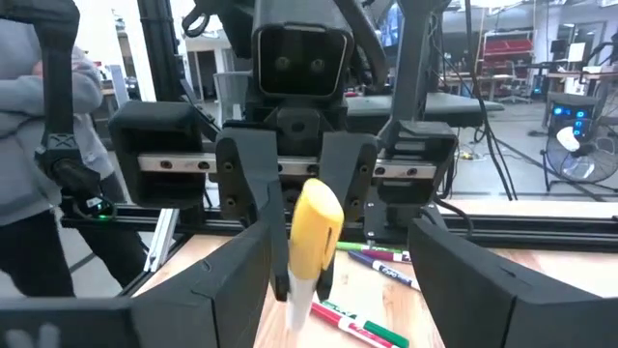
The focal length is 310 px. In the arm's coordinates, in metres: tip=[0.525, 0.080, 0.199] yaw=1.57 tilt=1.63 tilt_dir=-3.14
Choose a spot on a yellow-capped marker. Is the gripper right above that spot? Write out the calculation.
Yellow-capped marker: at (319, 211)
Going straight down, the gripper lands at: (338, 269)
Offset right in the image ≈ -0.008 m
Offset up in the image ≈ -0.011 m, after correcting for the viewing angle (in raw pixels, the point is above the landing spot)
Image right, in the arm's axes = (cos(yaw), sin(yaw)) = (cos(1.57), sin(1.57)) = (0.001, 1.000)
Image up, in the arm's axes = (-sin(yaw), cos(yaw)) = (-1.000, 0.001)
Move = offset right · image right + offset up · image up = -0.008 · (0.001, 1.000) + (-0.011) · (-1.000, 0.001) = (0.011, -0.008) m
Goal = tip + move = (0.525, 0.080) + (0.011, -0.008) = (0.536, 0.072) m
Distance to move = √(0.011² + (-0.008)²) = 0.014 m
Lined up (within 0.02 m)? 0.014 < 0.02, so yes
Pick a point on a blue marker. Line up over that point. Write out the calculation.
Blue marker: at (359, 256)
Going straight down, the gripper lands at: (338, 269)
Offset right in the image ≈ 0.061 m
Offset up in the image ≈ 0.298 m
Image right, in the arm's axes = (cos(yaw), sin(yaw)) = (cos(1.57), sin(1.57)) = (0.001, 1.000)
Image up, in the arm's axes = (-sin(yaw), cos(yaw)) = (-1.000, 0.001)
Move = offset right · image right + offset up · image up = 0.061 · (0.001, 1.000) + 0.298 · (-1.000, 0.001) = (-0.298, 0.061) m
Goal = tip + move = (0.525, 0.080) + (-0.298, 0.061) = (0.227, 0.141) m
Distance to move = √((-0.298)² + 0.061²) = 0.304 m
Lined up to begin with (within 0.02 m)? 0.304 ≥ 0.02, so no
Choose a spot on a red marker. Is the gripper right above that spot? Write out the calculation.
Red marker: at (329, 315)
Going straight down, the gripper lands at: (338, 269)
Offset right in the image ≈ 0.012 m, after correcting for the viewing angle (in raw pixels, the point is left of the landing spot)
Offset up in the image ≈ 0.185 m, after correcting for the viewing angle (in raw pixels, the point is below the landing spot)
Image right, in the arm's axes = (cos(yaw), sin(yaw)) = (cos(1.57), sin(1.57)) = (0.001, 1.000)
Image up, in the arm's axes = (-sin(yaw), cos(yaw)) = (-1.000, 0.001)
Move = offset right · image right + offset up · image up = 0.012 · (0.001, 1.000) + 0.185 · (-1.000, 0.001) = (-0.185, 0.012) m
Goal = tip + move = (0.525, 0.080) + (-0.185, 0.012) = (0.340, 0.092) m
Distance to move = √((-0.185)² + 0.012²) = 0.185 m
Lined up (within 0.02 m)? 0.185 ≥ 0.02, so no
